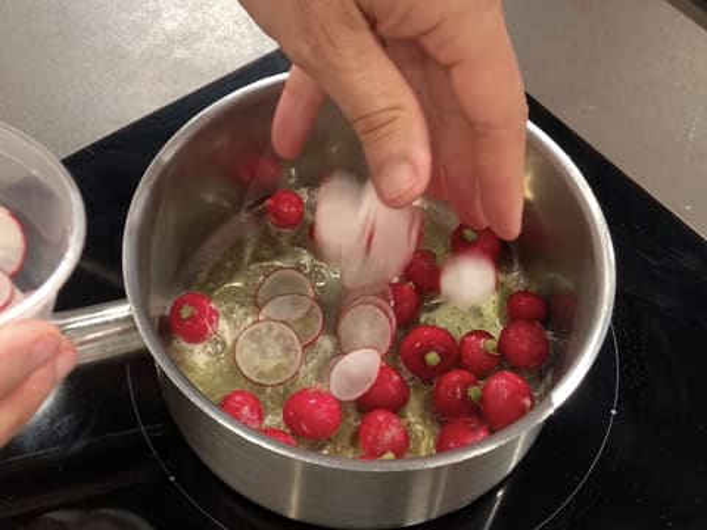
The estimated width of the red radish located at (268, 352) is 2.9cm.
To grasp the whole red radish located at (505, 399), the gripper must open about 2.4cm.
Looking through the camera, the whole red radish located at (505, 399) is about 60.9cm away.
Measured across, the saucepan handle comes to 2.4cm.
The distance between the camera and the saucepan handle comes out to 57.6cm.
